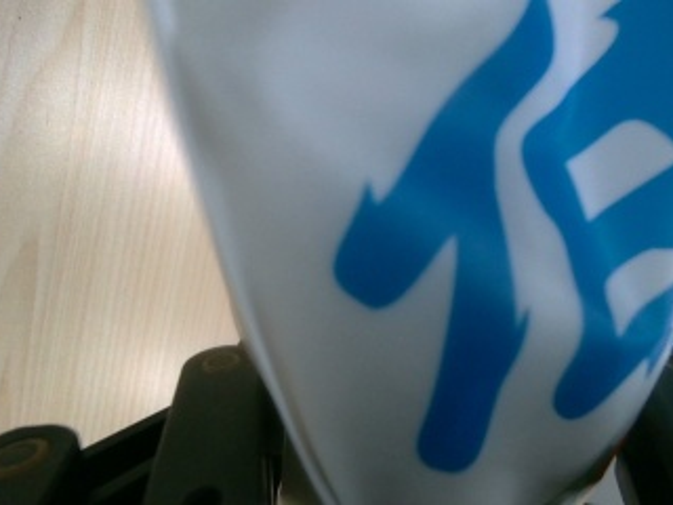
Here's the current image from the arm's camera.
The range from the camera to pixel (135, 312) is 23.4 cm.
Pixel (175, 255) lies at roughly 26.7 cm from the camera.
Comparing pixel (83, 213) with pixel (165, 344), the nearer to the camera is pixel (83, 213).
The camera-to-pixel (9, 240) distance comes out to 15.2 cm.
